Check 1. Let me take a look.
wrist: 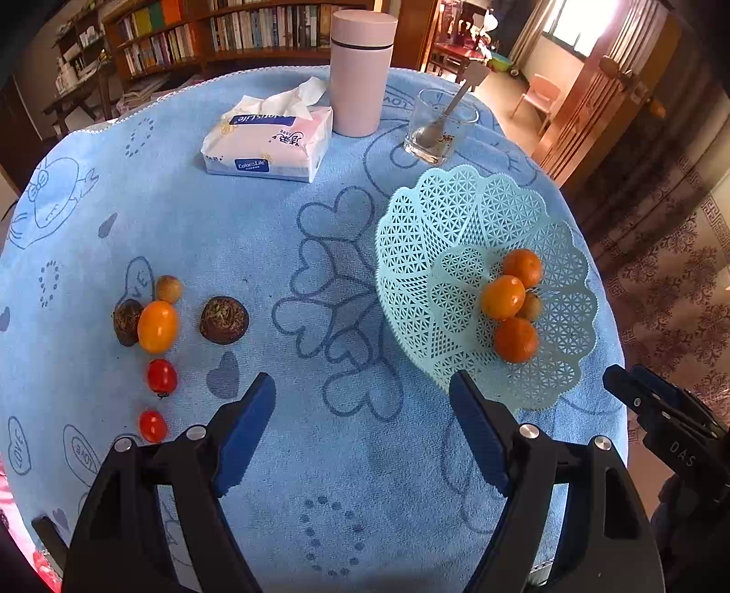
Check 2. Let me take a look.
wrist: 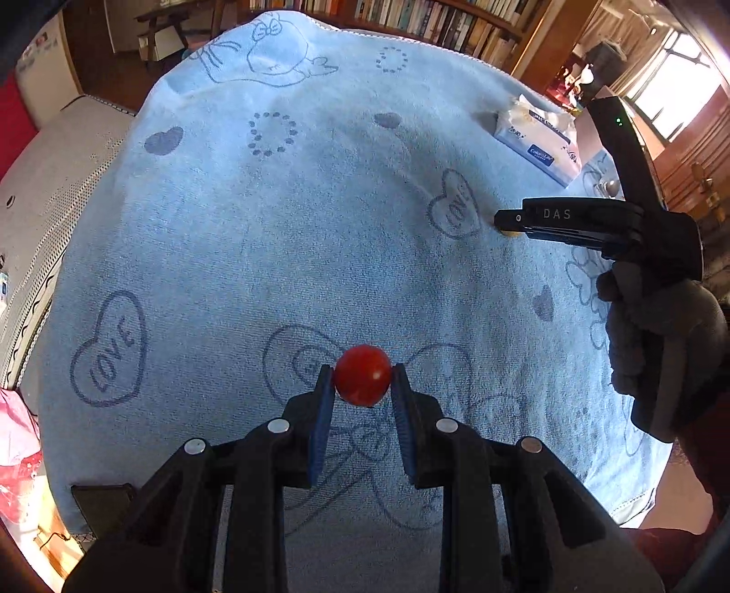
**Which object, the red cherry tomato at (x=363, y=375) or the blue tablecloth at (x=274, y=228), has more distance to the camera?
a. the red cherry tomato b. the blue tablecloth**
b.

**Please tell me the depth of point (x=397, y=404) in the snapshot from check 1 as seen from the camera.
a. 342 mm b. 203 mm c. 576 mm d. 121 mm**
b.

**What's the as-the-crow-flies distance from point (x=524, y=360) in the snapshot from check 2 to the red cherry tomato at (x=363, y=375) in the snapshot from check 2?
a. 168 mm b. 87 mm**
a.

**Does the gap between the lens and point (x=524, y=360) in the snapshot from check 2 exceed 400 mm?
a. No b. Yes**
a.

